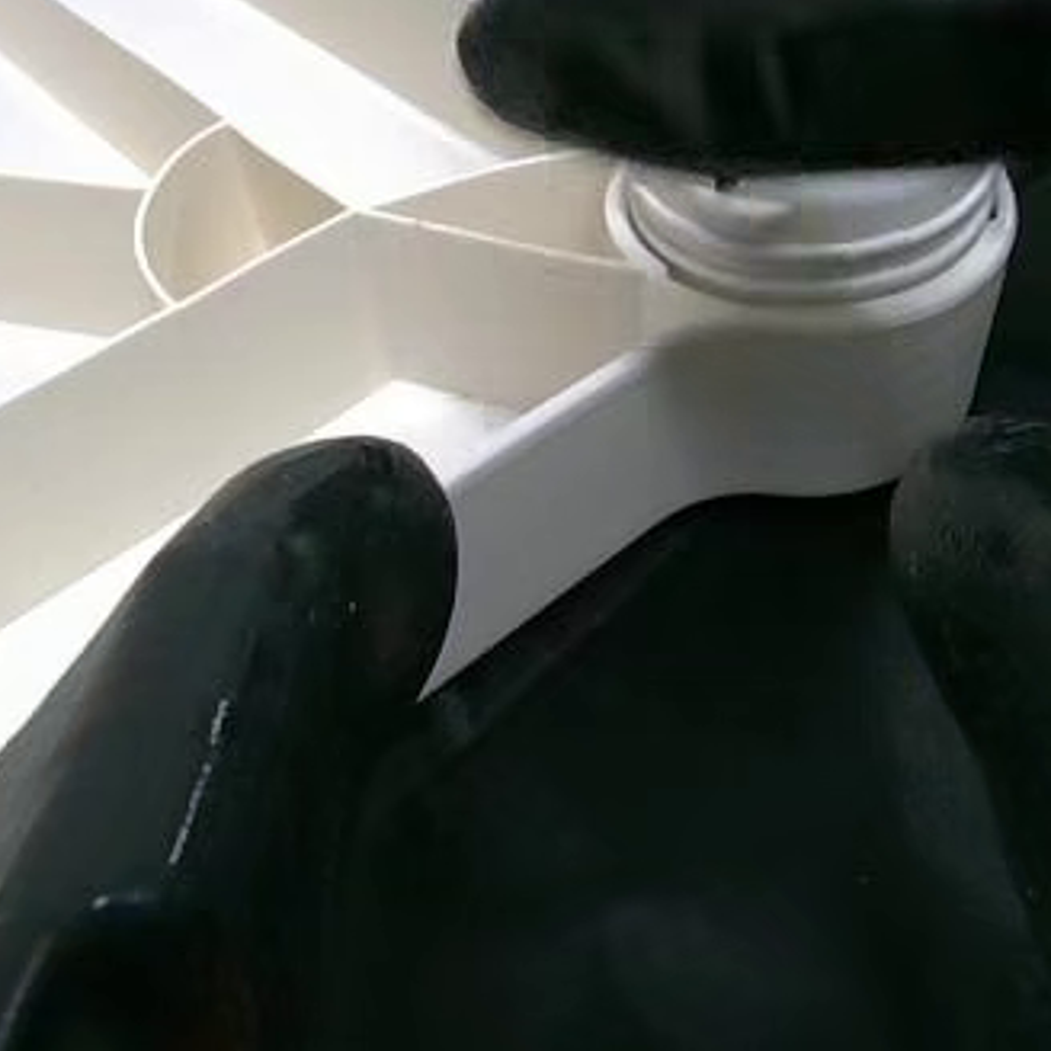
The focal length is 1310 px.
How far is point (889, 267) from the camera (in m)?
0.157
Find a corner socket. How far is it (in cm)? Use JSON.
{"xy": [821, 270], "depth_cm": 15.6}
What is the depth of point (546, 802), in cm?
16.2
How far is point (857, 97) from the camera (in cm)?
9.7
